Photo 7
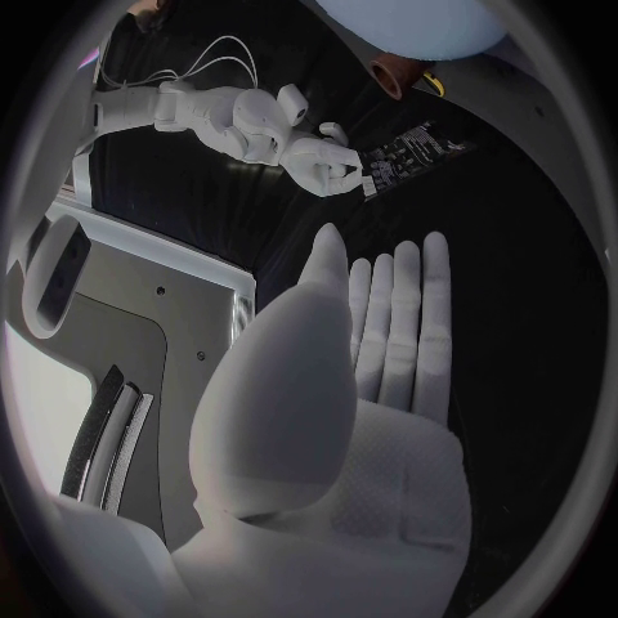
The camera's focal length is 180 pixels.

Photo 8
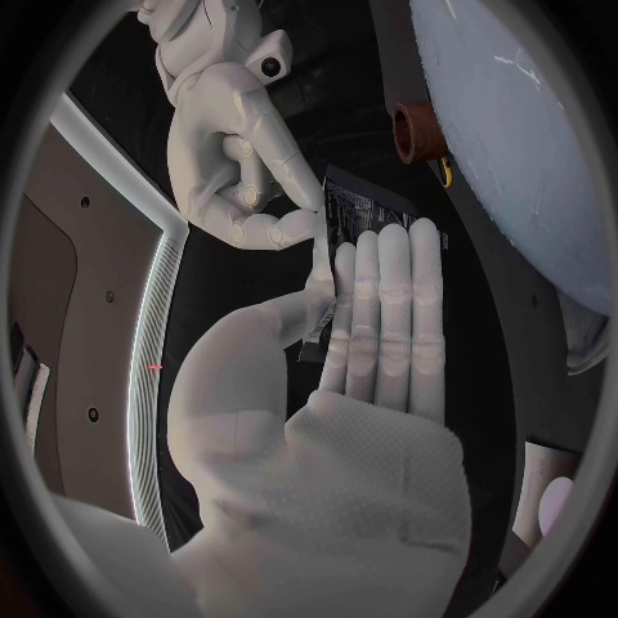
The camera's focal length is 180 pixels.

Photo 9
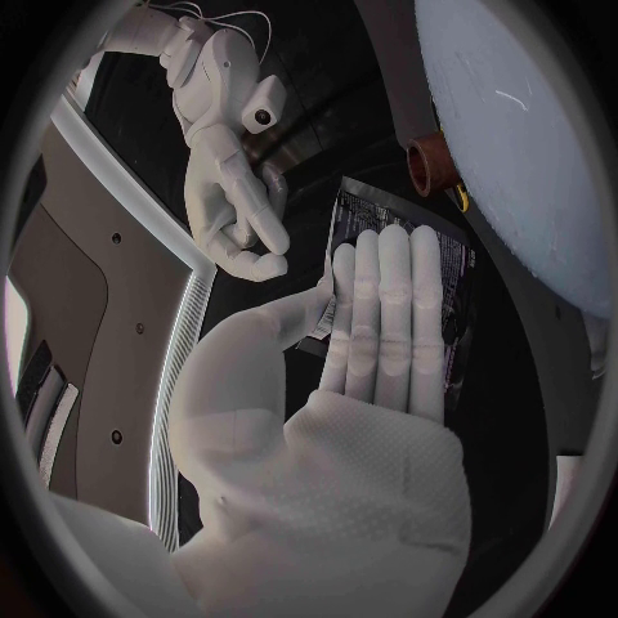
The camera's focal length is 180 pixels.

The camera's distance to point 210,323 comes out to one thousand two hundred sixty-nine millimetres.
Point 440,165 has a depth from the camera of one hundred eighty-eight millimetres.
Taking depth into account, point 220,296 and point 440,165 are one thousand four hundred fifty-seven millimetres apart.
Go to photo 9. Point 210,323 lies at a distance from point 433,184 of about one thousand four hundred seventy-four millimetres.
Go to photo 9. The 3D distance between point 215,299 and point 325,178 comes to one thousand one hundred thirty-seven millimetres.
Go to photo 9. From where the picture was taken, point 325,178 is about nine hundred eighty-five millimetres away.
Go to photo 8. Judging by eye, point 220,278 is nine hundred thirty-six millimetres from the camera.
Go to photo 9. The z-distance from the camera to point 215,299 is one thousand three hundred fifty-one millimetres.
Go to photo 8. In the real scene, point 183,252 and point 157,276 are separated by two hundred ninety-two millimetres, point to point.
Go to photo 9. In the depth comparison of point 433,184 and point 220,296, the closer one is point 433,184.
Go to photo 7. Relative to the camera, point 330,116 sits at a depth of eight hundred nine millimetres.
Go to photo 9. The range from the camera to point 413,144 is two hundred two millimetres.
